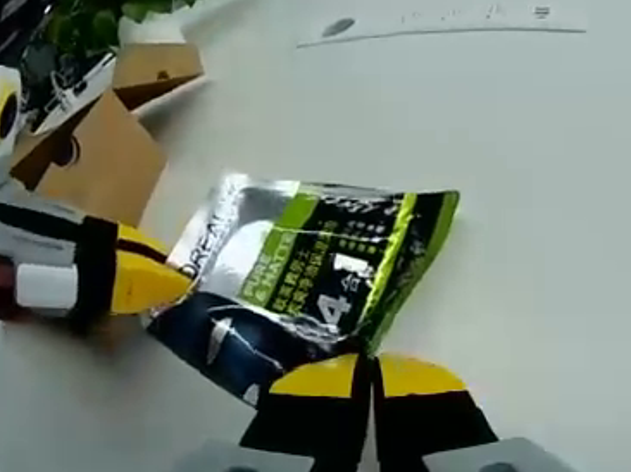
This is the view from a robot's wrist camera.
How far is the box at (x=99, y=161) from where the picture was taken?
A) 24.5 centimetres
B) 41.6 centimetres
A)

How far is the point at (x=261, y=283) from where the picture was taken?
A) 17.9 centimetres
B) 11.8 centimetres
A)

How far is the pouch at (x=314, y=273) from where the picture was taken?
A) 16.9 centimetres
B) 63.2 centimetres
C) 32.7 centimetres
A)

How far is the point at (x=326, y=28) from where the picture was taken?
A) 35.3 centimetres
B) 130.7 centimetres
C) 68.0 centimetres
A)

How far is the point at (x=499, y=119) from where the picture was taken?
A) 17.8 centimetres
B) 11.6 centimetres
A)

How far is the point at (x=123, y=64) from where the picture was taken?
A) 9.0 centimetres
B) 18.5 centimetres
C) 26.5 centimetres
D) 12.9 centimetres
C)

